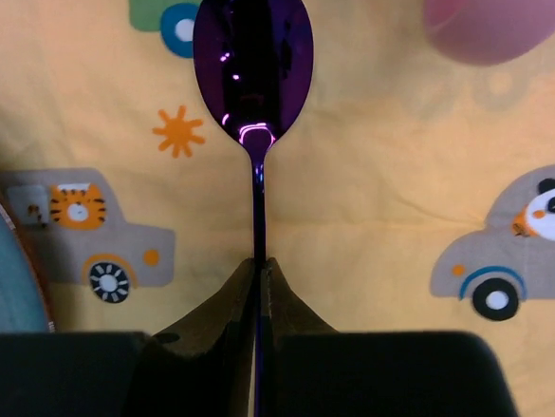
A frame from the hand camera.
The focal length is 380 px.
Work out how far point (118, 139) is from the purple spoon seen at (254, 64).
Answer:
6.2 cm
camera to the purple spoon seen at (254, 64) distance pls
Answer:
12.4 cm
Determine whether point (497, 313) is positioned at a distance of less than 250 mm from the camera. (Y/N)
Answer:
Y
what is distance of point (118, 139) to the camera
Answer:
14.4 cm
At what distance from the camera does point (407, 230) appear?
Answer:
14.2 cm
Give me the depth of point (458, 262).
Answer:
14.3 cm
